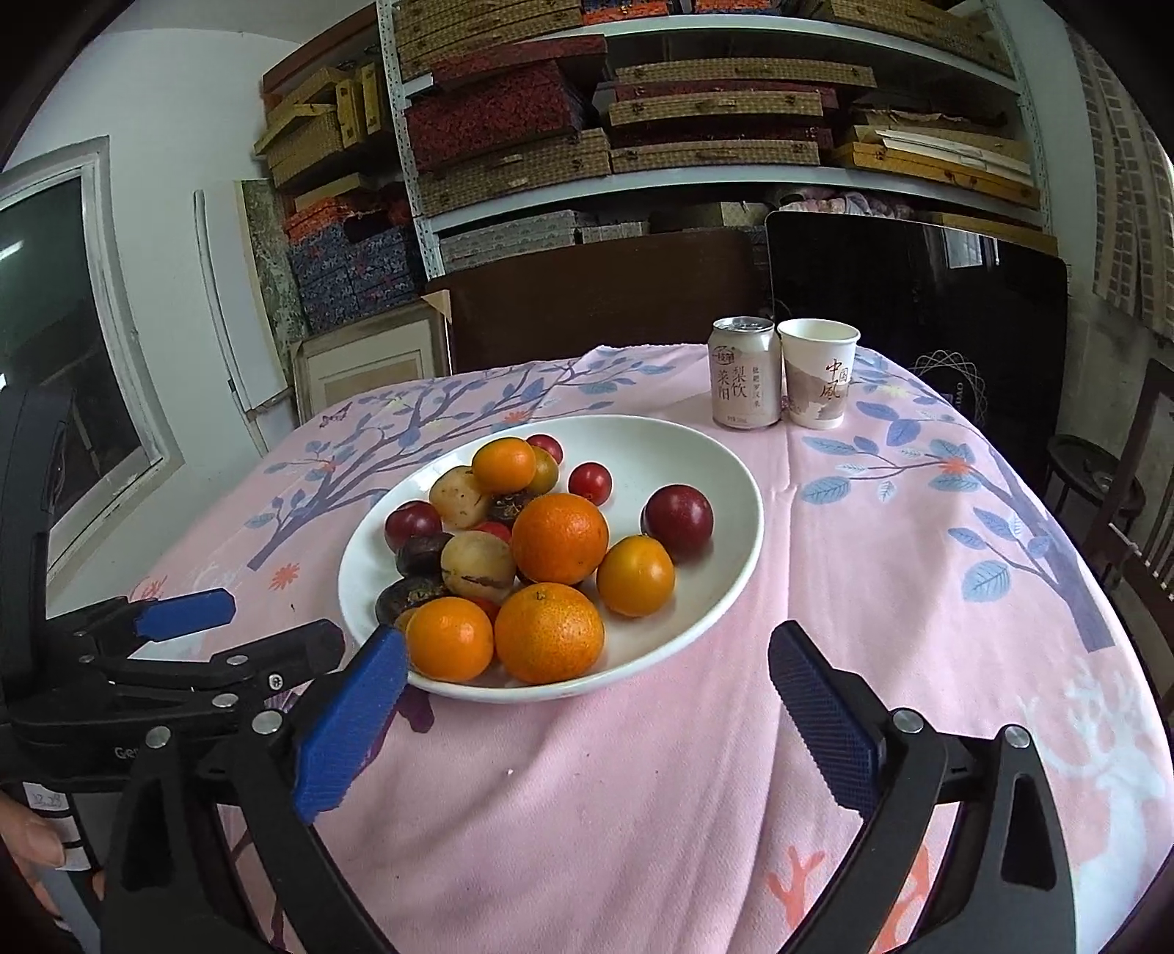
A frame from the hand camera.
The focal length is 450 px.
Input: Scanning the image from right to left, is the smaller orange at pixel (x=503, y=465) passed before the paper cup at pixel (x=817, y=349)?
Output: no
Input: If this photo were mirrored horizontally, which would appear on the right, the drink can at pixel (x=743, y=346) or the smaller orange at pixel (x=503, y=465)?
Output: the smaller orange
